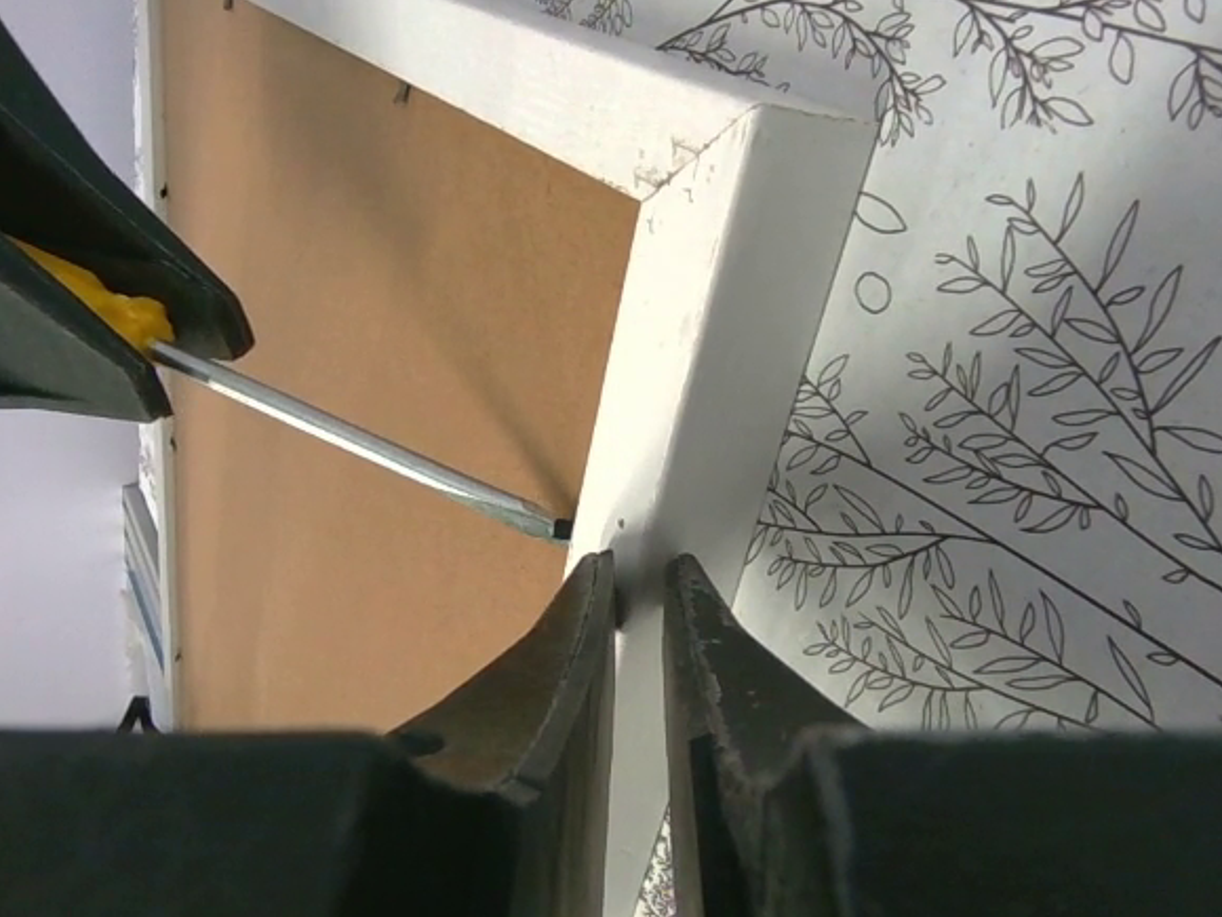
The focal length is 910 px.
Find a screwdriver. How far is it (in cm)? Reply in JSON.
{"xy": [131, 315], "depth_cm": 17.1}
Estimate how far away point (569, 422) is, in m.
0.16
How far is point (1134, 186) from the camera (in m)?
0.10
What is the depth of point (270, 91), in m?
0.25
